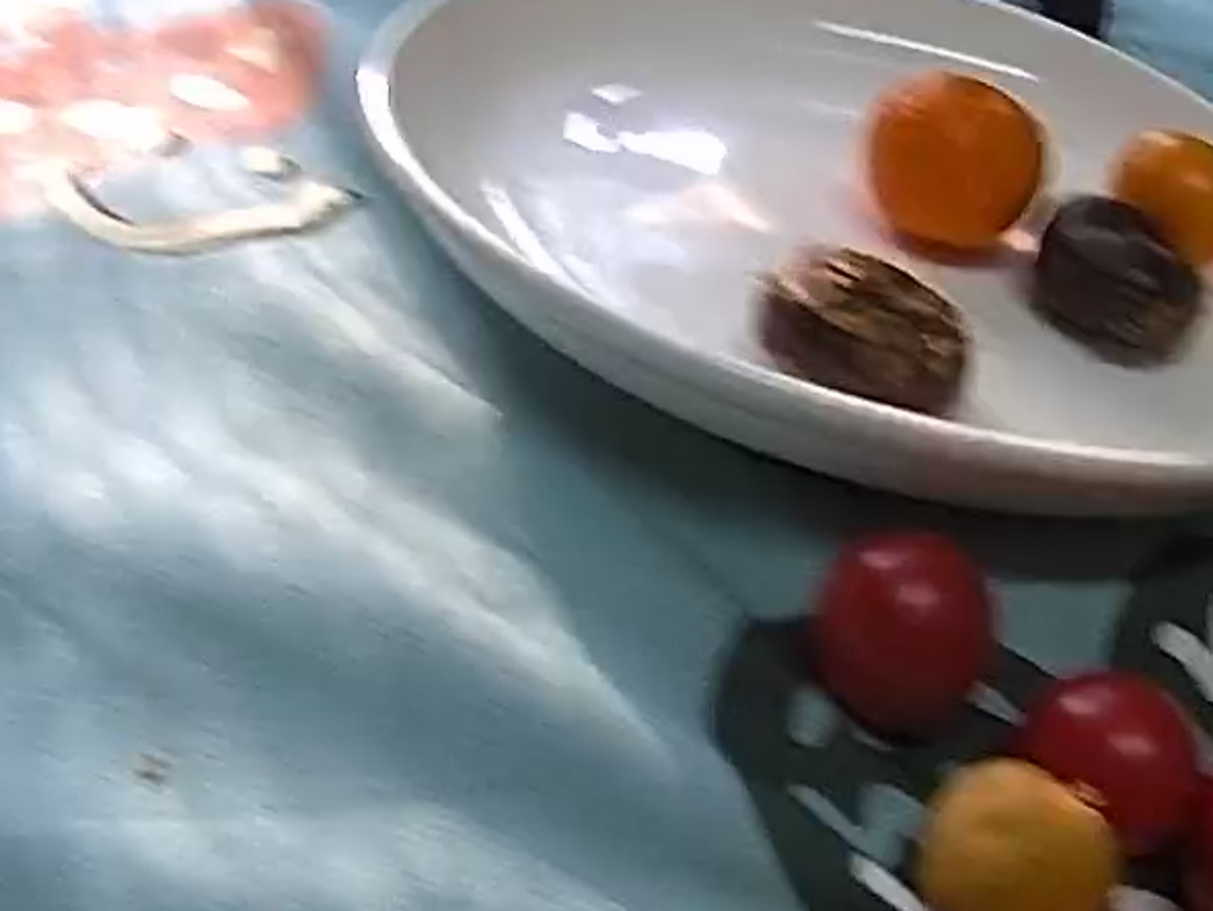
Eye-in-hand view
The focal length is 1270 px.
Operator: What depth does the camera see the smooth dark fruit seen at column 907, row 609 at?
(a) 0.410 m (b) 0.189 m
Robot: b
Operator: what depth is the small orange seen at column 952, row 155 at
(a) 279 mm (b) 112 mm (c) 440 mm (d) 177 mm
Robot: a
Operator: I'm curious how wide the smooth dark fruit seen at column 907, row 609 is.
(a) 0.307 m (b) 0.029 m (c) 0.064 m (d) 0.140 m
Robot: b
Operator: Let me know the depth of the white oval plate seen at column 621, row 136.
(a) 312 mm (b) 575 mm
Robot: a
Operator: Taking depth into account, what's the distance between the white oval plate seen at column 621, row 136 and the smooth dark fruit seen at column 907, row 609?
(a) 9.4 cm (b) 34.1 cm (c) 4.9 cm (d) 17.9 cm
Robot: d
